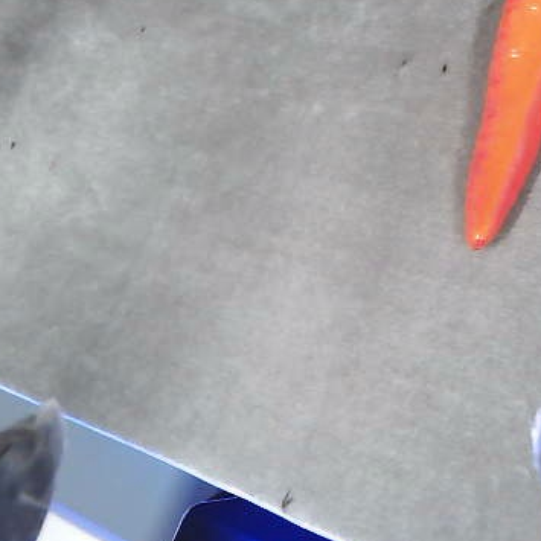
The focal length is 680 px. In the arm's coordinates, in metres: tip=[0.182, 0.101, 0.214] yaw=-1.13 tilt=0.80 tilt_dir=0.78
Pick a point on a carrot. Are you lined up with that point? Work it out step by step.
Carrot: at (524, 96)
Spot straight below the gripper: (443, 506)
Gap right in the image ≈ 0.056 m
Gap up in the image ≈ 0.187 m
Image right, in the arm's axes = (cos(yaw), sin(yaw)) = (cos(-1.13), sin(-1.13)) = (0.427, -0.904)
Image up, in the arm's axes = (-sin(yaw), cos(yaw)) = (0.904, 0.427)
Move = gap right × image right + gap up × image up = 0.056 × (0.427, -0.904) + 0.187 × (0.904, 0.427) = (0.193, 0.029) m
Target = tip + move = (0.182, 0.101) + (0.193, 0.029) = (0.375, 0.130) m
Distance to move = √(0.193² + 0.029²) = 0.195 m
Lined up (within 0.02 m)? 0.195 ≥ 0.02, so no
